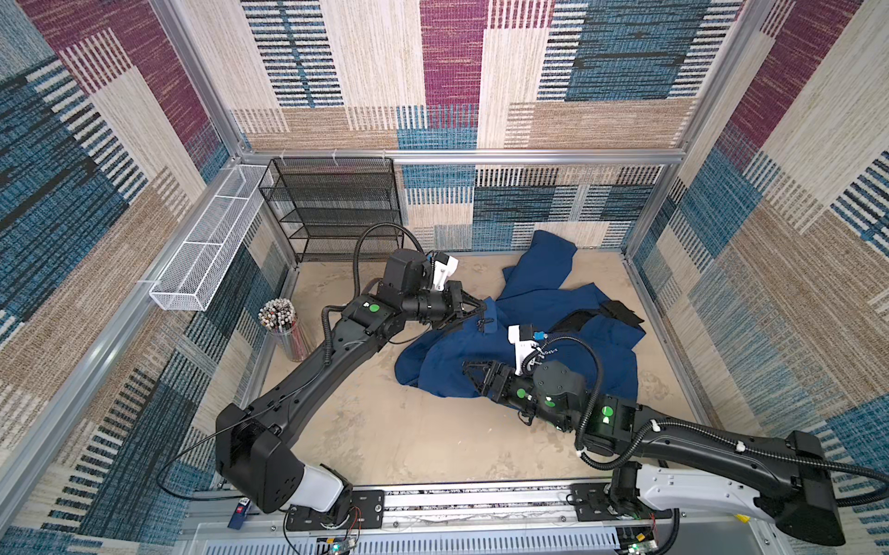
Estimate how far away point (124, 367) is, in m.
0.62
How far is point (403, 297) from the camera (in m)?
0.58
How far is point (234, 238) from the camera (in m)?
0.75
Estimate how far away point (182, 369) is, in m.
0.75
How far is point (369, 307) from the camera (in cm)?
55.0
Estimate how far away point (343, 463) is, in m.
0.81
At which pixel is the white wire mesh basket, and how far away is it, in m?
(189, 282), 0.712 m
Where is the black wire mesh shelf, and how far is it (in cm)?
(328, 209), 111.9 cm
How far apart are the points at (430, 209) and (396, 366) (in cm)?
50.6
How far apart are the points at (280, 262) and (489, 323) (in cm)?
84.3
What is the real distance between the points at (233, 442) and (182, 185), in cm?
60.3
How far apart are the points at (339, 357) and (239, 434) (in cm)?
14.6
